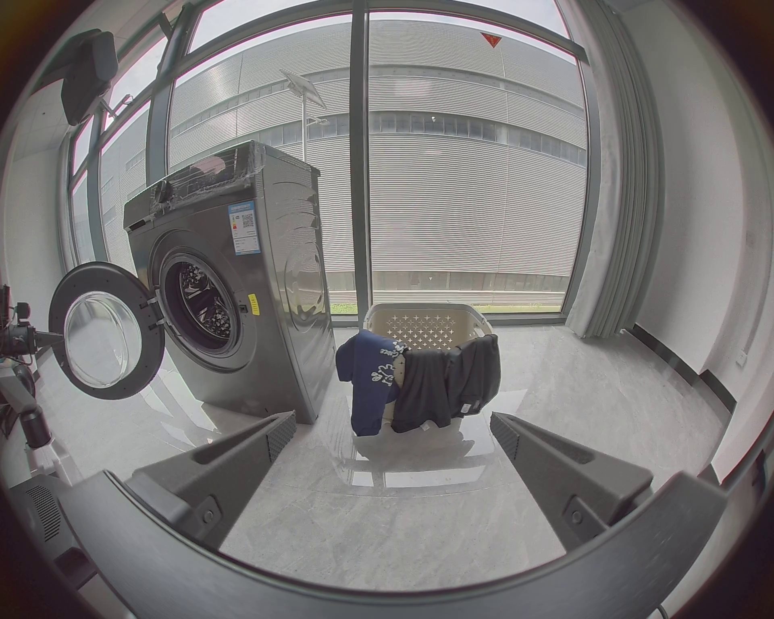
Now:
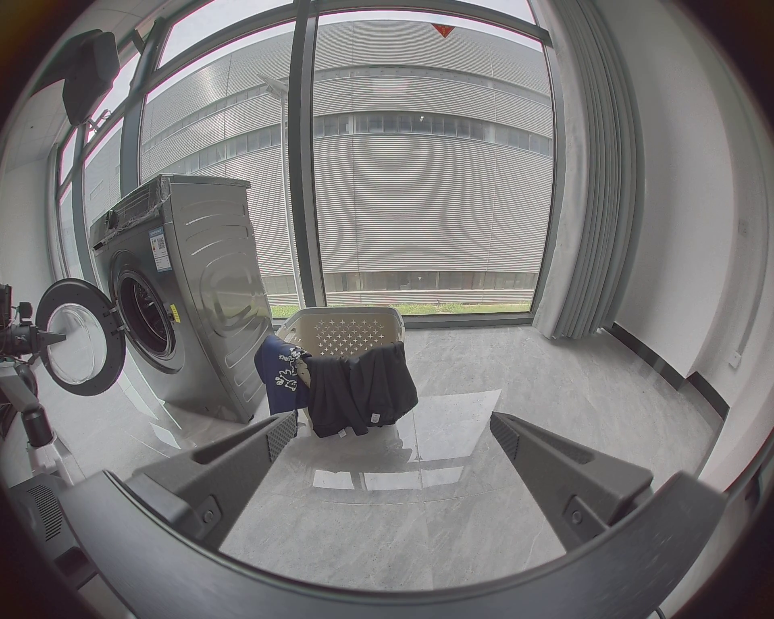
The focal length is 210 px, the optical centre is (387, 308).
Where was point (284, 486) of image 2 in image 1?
[370, 486]
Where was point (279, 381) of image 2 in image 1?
[377, 376]
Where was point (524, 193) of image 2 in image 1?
[561, 201]
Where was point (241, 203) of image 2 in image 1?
[314, 191]
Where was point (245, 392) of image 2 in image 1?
[313, 391]
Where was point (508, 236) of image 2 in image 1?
[546, 240]
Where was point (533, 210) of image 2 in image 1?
[568, 217]
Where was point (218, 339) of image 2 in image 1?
[296, 335]
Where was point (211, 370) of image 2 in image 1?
[288, 369]
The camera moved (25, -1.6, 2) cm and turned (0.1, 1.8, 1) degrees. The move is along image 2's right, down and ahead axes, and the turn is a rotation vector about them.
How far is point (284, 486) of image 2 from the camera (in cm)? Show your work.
Same point in image 1: (370, 486)
Lens distortion: too large to triangulate
Estimated depth: about 46.4 cm
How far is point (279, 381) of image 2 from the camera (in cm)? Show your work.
Same point in image 1: (377, 376)
Lens distortion: too large to triangulate
Estimated depth: about 51.2 cm
